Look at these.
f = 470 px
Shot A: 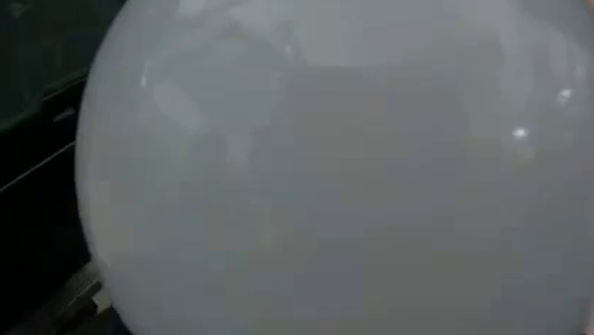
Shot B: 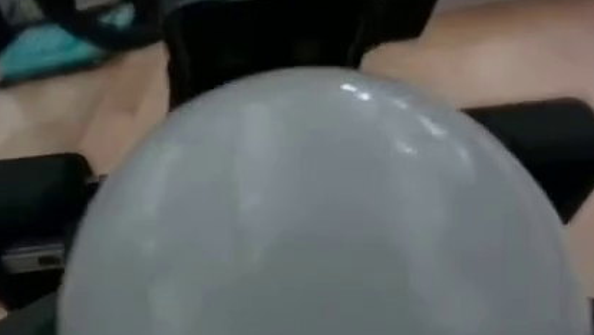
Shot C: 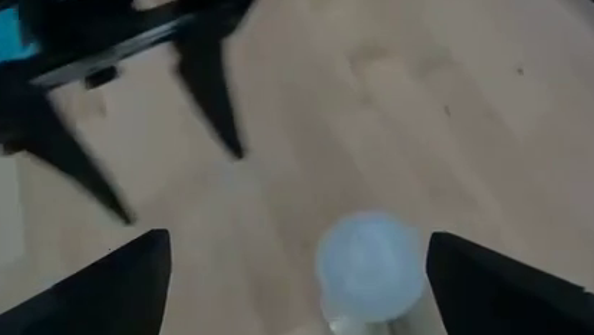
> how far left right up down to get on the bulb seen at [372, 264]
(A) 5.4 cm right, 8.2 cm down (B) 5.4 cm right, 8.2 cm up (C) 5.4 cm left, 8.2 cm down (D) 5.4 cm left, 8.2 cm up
A
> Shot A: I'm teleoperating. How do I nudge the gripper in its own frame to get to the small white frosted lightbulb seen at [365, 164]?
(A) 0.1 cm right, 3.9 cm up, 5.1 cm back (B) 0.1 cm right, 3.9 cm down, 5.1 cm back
A
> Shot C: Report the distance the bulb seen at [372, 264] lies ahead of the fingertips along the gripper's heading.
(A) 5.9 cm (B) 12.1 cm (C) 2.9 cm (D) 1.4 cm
B
